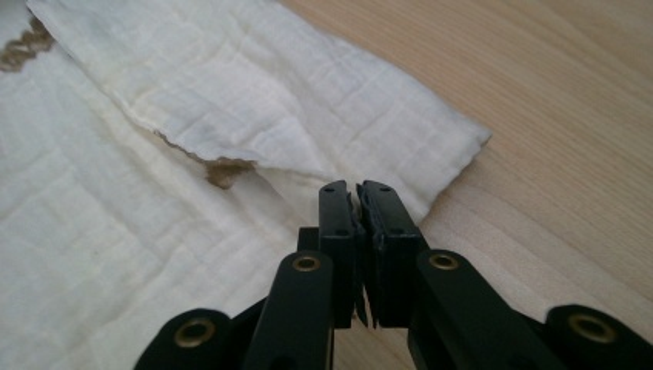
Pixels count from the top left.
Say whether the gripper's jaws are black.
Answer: yes, they are black
Depth of the spot at (57, 178) from the viewer? Report lengths in m. Roughly is fine.
Answer: ~0.15 m
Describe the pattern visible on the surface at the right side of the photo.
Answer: wood grain
If you stretched a string from the spot at (180, 296) straight to the folded cloth near (231, 99), how long would it be? Report lengths in m. Roughly is fine.
Answer: ~0.09 m
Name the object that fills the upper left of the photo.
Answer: a white cloth
